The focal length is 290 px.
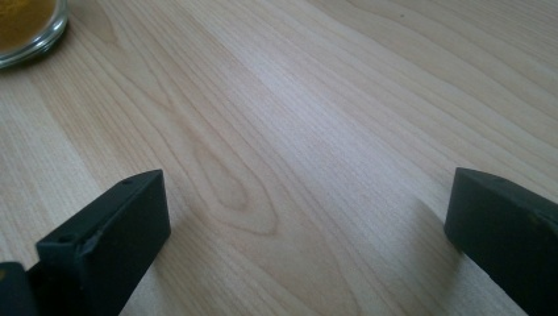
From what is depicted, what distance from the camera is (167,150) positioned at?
143 mm

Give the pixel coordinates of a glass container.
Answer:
(23, 25)

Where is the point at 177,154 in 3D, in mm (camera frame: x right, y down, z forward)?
(-50, -1, 142)

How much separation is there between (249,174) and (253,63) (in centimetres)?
7.1

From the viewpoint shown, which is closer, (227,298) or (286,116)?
(227,298)

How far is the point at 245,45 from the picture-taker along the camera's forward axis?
0.18 metres

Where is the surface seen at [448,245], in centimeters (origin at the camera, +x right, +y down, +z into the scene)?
(7.2, 3.7, 12.1)

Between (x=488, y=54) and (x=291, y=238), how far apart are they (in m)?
0.16

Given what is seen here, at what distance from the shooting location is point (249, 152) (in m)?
0.14

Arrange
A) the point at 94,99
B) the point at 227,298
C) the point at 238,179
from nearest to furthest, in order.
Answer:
the point at 227,298, the point at 238,179, the point at 94,99

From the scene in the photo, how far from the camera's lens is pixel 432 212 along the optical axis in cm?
12.8

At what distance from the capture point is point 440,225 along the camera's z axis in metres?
0.12

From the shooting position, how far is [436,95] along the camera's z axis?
0.516 ft

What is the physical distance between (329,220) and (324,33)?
0.12m

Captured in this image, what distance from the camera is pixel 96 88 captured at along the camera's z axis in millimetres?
162

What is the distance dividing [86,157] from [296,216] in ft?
0.36

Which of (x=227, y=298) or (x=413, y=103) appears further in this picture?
(x=413, y=103)

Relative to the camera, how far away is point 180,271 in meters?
0.12
